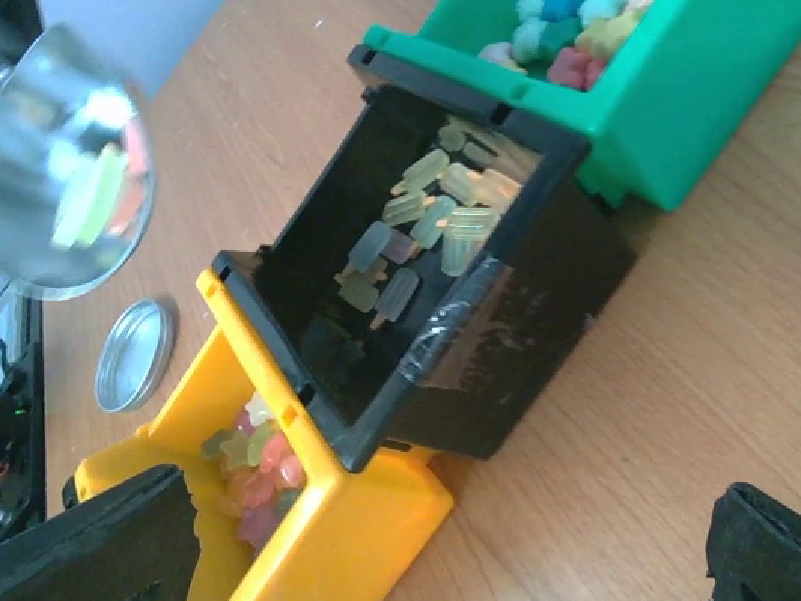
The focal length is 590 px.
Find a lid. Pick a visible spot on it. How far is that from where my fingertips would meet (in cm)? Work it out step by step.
Where the fingertips would meet: at (456, 509), depth ≈ 9.5 cm
Lid: at (136, 354), depth ≈ 44.8 cm
Forward = object depth - fingertip depth = 44.8 - 9.5 = 35.3 cm
Right of the fingertips ≈ -24.1 cm
Down from the fingertips ≈ 0.8 cm
Total distance = √(forward² + right² + down²) = √(35.3² + (-24.1)² + 0.8²) = 42.7 cm
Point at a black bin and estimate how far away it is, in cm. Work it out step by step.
Location: (443, 377)
Edges: (316, 424), (523, 111)
Span in the image = √((523 - 316)² + (424 - 111)²) = 375 px
Real span ≈ 11.8 cm
Depth = focal length × real span / span in the image = 590 × 11.8 / 375 = 18.6 cm
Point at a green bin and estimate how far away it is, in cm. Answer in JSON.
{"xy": [741, 0], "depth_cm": 18.0}
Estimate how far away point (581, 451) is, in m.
0.216
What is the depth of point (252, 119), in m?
0.478
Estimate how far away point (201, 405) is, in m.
0.321
